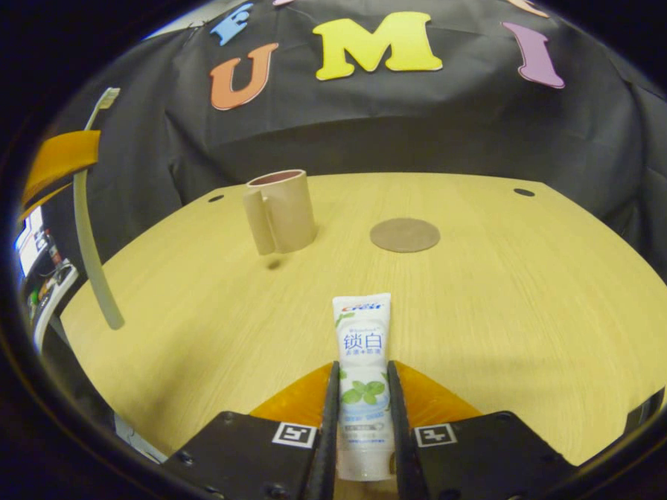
Operator: Looking at this photo, is the cup at (278, 210) farther from the camera than the toothpaste at (361, 359)? Return a boolean.
Robot: true
Operator: Does the gap between the lens and the surface at (308, 345) exceed 40 cm? Return a boolean.
Robot: false
Operator: Work out how far the coaster at (405, 234) is from the camera's viewpoint.
Robot: roughly 30.8 cm
Operator: Give the 3D distance separating the coaster at (405, 234) and the desktop at (523, 298).
Robot: roughly 17.9 cm
Operator: Quick check: how far is the surface at (374, 132) from the toothpaste at (361, 359)?
Robot: roughly 63.0 cm
Operator: Say the depth of the surface at (181, 265).
Robot: roughly 33.0 cm
Operator: With the surface at (548, 299) as zero, what's the depth of the surface at (502, 276)?
Robot: roughly 4.5 cm
